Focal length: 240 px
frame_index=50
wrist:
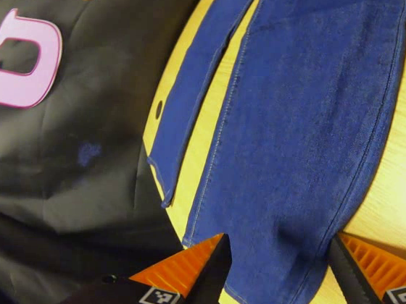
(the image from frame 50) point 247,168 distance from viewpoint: 0.217 m
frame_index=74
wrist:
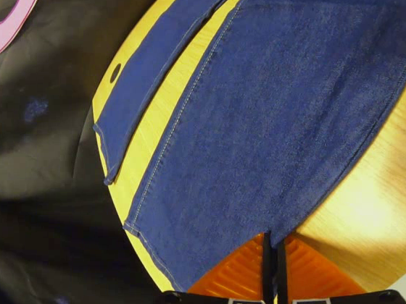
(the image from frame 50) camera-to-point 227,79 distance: 0.281 m
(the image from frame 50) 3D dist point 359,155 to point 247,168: 0.116 m
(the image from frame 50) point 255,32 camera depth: 0.238 m
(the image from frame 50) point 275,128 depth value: 0.187 m
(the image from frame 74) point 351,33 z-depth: 0.109 m
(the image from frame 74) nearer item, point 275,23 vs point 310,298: Point 310,298
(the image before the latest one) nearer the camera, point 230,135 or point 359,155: Point 359,155
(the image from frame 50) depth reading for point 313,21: 0.159 m
